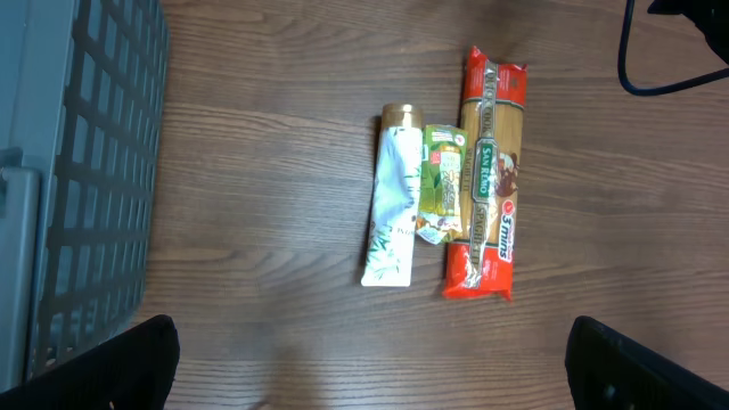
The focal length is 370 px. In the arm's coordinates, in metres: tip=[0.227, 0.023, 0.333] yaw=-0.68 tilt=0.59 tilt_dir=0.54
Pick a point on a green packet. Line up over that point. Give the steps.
Green packet: at (439, 228)
Where the gripper would land: (297, 261)
Gap right in the picture: about 0.158 m
Gap up in the picture: about 0.040 m
Picture right, in the arm's axes = (cos(yaw), sin(yaw)) = (cos(-0.68), sin(-0.68)) = (0.778, -0.629)
Picture up, in the arm's axes = (-sin(yaw), cos(yaw)) = (0.629, 0.778)
Move = gap right * picture right + gap up * picture up = 0.158 * (0.778, -0.629) + 0.040 * (0.629, 0.778) = (0.148, -0.068) m
Goal = tip + move = (0.227, 0.023) + (0.148, -0.068) = (0.375, -0.045) m
Distance to move = sqrt(0.148^2 + (-0.068)^2) = 0.163 m
Lined up already (within 0.02 m)? 0.163 >= 0.02, so no
